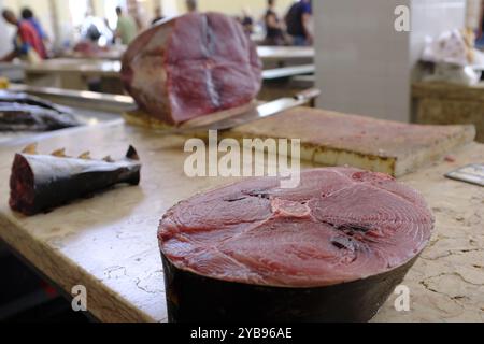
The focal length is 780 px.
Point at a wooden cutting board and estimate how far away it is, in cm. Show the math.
Position in the image: (359, 140)
Opposite edges: (228, 131), (473, 140)
Size in the image = sqrt((473 - 228)^2 + (140 - 131)^2) = 245 px
Real size ≈ 49.0 cm
Distance = focal length * real size / size in the image = 780 * 49.0 / 245 = 156.0 cm
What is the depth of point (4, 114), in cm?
196.1
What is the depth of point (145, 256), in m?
1.224
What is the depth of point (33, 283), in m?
2.319
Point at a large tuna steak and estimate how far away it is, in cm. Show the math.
Position in the image: (292, 247)
Opposite edges: (165, 267), (431, 228)
Size in the image = sqrt((431 - 165)^2 + (267 - 228)^2) = 269 px
Real size ≈ 36.5 cm
Distance = focal length * real size / size in the image = 780 * 36.5 / 269 = 105.8 cm
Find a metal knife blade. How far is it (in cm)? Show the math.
Position in the image: (251, 114)
Opposite edges: (158, 131), (319, 92)
Size in the image = sqrt((319 - 158)^2 + (131 - 92)^2) = 166 px
Real size ≈ 39.0 cm
Distance = focal length * real size / size in the image = 780 * 39.0 / 166 = 183.3 cm
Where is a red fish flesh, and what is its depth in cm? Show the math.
Position in the image: (191, 68)
Opposite edges: (122, 76), (258, 58)
Size in the image = sqrt((258 - 122)^2 + (76 - 58)^2) = 137 px
Real size ≈ 32.6 cm
Distance = focal length * real size / size in the image = 780 * 32.6 / 137 = 185.6 cm
